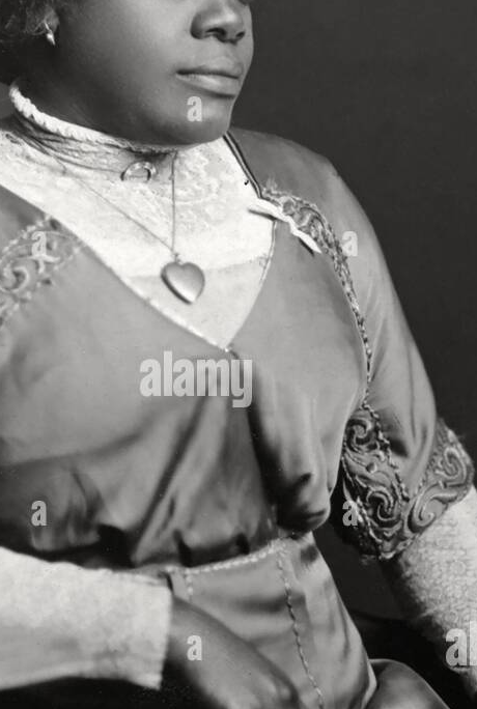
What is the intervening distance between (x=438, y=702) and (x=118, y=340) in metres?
0.46

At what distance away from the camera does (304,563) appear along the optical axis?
1375 millimetres

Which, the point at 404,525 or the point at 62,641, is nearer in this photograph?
the point at 62,641

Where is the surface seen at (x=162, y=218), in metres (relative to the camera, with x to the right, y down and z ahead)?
(-0.07, -0.12, 1.36)

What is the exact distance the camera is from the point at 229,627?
4.28 feet

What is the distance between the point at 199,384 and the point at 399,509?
0.89 ft

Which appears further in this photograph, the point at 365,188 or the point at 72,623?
the point at 365,188

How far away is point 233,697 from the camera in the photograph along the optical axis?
4.01ft

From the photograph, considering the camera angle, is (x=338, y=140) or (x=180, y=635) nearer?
(x=180, y=635)

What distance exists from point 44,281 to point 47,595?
269 millimetres

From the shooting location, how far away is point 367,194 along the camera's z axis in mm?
1543

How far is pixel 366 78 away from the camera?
1563mm

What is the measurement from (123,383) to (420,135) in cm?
46

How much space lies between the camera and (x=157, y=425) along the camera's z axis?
4.25 ft

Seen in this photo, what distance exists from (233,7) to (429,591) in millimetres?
580

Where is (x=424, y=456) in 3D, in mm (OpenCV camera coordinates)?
(182, 100, 1492)

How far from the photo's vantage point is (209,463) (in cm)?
130

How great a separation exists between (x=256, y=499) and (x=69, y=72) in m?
0.41

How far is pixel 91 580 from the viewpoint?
48.3 inches

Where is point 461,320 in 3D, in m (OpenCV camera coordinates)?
(0.23, -0.03, 1.55)

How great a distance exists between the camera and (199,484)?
130cm
